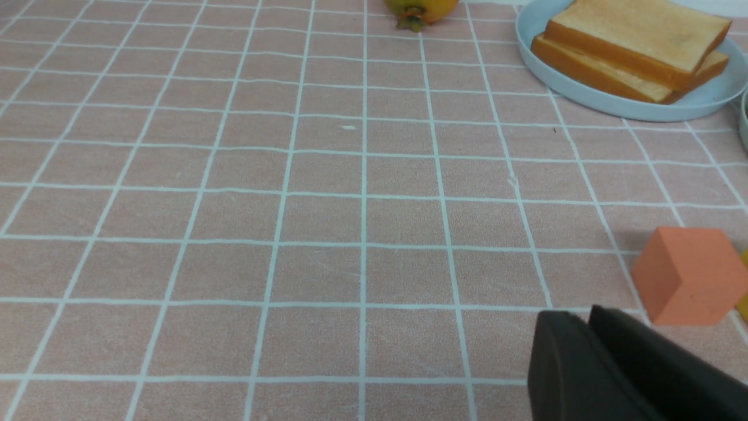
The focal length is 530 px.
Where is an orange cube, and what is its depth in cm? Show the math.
Location: (687, 275)
Edges: (689, 227), (689, 325)
Span in pixels = 325 - 227 = 98 px
Real span ~ 4.8 cm
Depth = focal length * real span / span in pixels = 530 * 4.8 / 98 = 26.0 cm
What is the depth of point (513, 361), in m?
0.24
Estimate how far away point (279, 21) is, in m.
0.44
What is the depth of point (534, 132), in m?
0.37
